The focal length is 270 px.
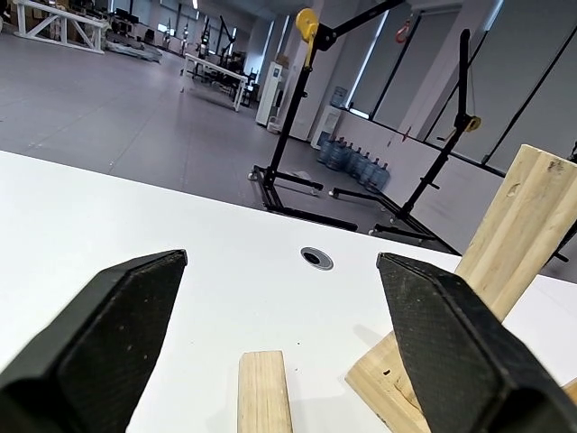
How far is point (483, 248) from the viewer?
17.7 centimetres

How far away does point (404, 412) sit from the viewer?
0.223m

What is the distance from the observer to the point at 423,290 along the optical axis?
0.236 feet

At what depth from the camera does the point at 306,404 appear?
0.756 feet

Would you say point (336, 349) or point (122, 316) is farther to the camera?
point (336, 349)

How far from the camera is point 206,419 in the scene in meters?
0.196

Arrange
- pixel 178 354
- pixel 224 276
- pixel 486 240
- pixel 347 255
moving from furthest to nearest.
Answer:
pixel 347 255, pixel 224 276, pixel 178 354, pixel 486 240

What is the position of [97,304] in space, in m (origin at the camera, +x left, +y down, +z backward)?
(0.042, 0.015, -0.061)

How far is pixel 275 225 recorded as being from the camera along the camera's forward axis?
49.2cm

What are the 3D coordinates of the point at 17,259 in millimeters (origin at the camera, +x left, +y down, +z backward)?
(250, 21, -250)

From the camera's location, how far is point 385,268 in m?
0.094

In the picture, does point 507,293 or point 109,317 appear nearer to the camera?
point 109,317

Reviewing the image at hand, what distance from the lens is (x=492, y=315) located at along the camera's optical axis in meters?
0.063

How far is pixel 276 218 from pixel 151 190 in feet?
0.703

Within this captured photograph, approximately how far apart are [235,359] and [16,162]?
1.319ft

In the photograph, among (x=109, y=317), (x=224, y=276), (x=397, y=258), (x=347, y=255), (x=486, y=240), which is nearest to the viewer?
(x=109, y=317)

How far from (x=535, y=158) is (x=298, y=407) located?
0.774ft

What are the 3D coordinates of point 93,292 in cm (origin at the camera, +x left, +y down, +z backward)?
(4.5, 1.3, -6.4)

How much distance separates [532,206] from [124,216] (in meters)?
0.406

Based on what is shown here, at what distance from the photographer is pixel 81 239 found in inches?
11.76

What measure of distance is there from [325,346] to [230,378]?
10.9 cm

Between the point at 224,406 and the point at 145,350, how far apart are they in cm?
16.6

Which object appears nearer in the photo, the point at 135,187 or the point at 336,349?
the point at 336,349
